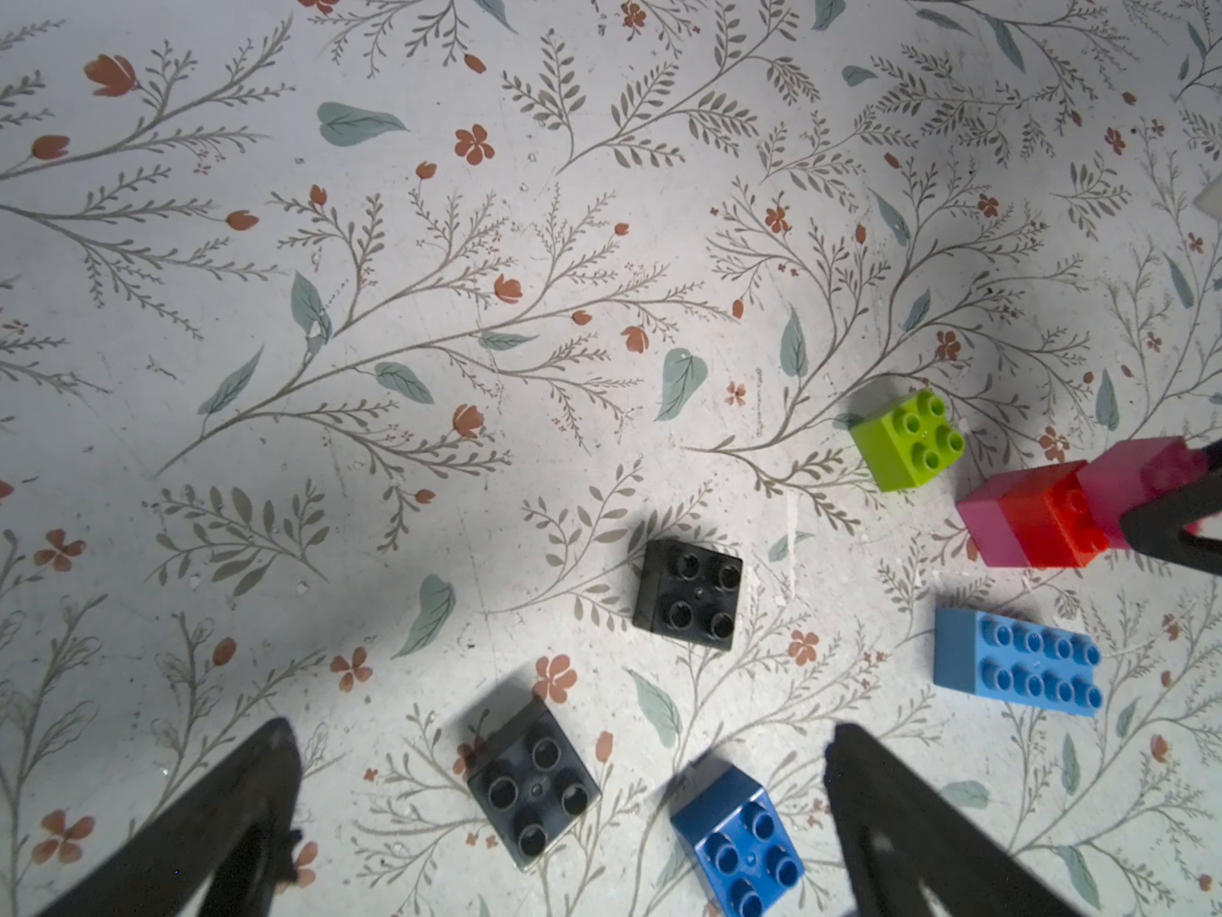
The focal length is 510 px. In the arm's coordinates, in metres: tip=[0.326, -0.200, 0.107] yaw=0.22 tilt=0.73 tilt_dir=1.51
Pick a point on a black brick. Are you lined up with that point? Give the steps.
Black brick: at (531, 781)
Spot straight below the gripper: (513, 671)
Error right in the picture ≈ 0.004 m
Error up in the picture ≈ -0.028 m
Picture right, in the arm's axes = (cos(yaw), sin(yaw)) = (cos(0.22), sin(0.22)) = (0.976, 0.218)
Picture up, in the arm's axes = (-sin(yaw), cos(yaw)) = (-0.218, 0.976)
Move = error right × picture right + error up × picture up = 0.004 × (0.976, 0.218) + (-0.028) × (-0.218, 0.976) = (0.010, -0.026) m
Target = tip + move = (0.326, -0.200) + (0.010, -0.026) = (0.336, -0.226) m
Length of the move = √(0.010² + (-0.026)²) = 0.028 m
Lined up (within 0.02 m)? 0.028 ≥ 0.02, so no
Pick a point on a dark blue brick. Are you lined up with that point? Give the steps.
Dark blue brick: at (741, 843)
Spot straight below the gripper: (513, 671)
Error right in the picture ≈ 0.076 m
Error up in the picture ≈ -0.051 m
Picture right, in the arm's axes = (cos(yaw), sin(yaw)) = (cos(0.22), sin(0.22)) = (0.976, 0.218)
Picture up, in the arm's axes = (-sin(yaw), cos(yaw)) = (-0.218, 0.976)
Move = error right × picture right + error up × picture up = 0.076 × (0.976, 0.218) + (-0.051) × (-0.218, 0.976) = (0.085, -0.033) m
Target = tip + move = (0.326, -0.200) + (0.085, -0.033) = (0.411, -0.233) m
Length of the move = √(0.085² + (-0.033)²) = 0.091 m
Lined up (within 0.02 m)? 0.091 ≥ 0.02, so no
